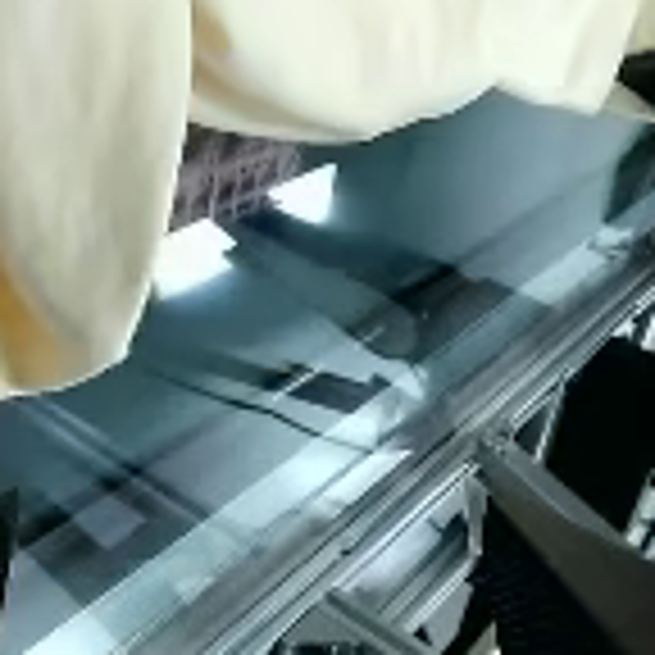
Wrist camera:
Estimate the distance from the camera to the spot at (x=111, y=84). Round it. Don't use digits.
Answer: twenty centimetres
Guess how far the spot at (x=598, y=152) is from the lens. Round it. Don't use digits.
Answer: seventy-two centimetres
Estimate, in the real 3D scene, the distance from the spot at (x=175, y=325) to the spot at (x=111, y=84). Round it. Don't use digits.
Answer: twenty centimetres
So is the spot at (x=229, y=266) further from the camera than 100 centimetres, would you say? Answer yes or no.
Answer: no
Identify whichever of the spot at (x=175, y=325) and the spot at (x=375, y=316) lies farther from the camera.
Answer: the spot at (x=375, y=316)
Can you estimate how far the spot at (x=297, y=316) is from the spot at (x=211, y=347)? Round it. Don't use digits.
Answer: six centimetres
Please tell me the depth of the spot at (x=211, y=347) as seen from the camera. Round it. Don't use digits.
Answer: forty-two centimetres
